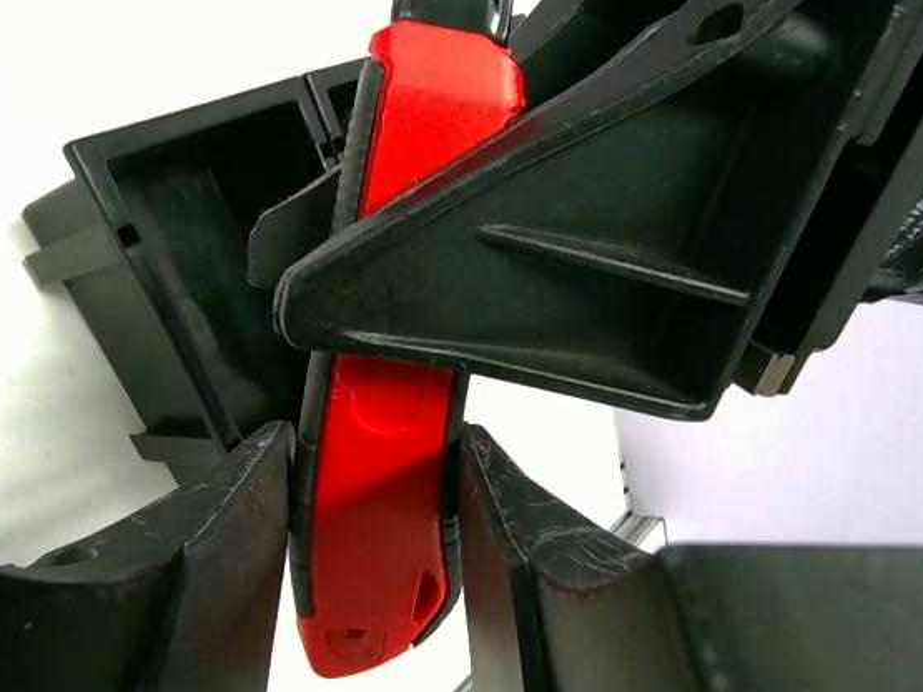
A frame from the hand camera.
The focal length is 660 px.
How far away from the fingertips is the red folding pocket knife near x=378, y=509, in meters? 0.019 meters
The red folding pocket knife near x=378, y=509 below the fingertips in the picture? yes
